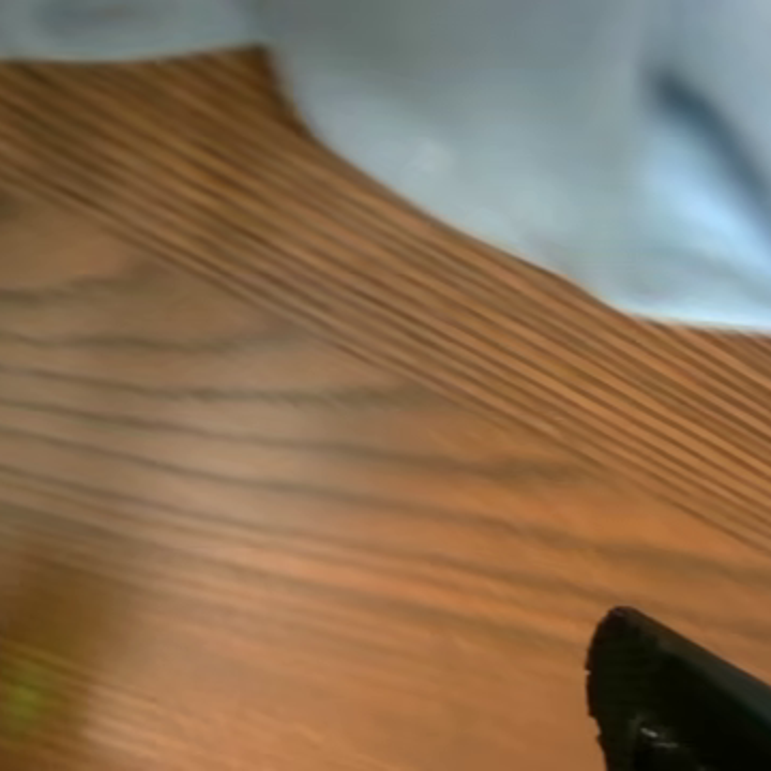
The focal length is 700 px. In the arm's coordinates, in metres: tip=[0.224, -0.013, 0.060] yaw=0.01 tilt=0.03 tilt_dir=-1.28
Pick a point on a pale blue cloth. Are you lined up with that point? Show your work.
Pale blue cloth: at (709, 150)
Where the gripper would land: (290, 392)
Offset right in the picture ≈ 0.079 m
Offset up in the picture ≈ 0.053 m
Picture right, in the arm's axes = (cos(yaw), sin(yaw)) = (cos(0.01), sin(0.01)) = (1.000, 0.010)
Picture up, in the arm's axes = (-sin(yaw), cos(yaw)) = (-0.010, 1.000)
Move = offset right · picture right + offset up · picture up = 0.079 · (1.000, 0.010) + 0.053 · (-0.010, 1.000) = (0.078, 0.054) m
New position = tip + move = (0.224, -0.013) + (0.078, 0.054) = (0.302, 0.041) m
Length of the move = √(0.078² + 0.054²) = 0.095 m
Lined up (within 0.02 m)? 0.095 ≥ 0.02, so no
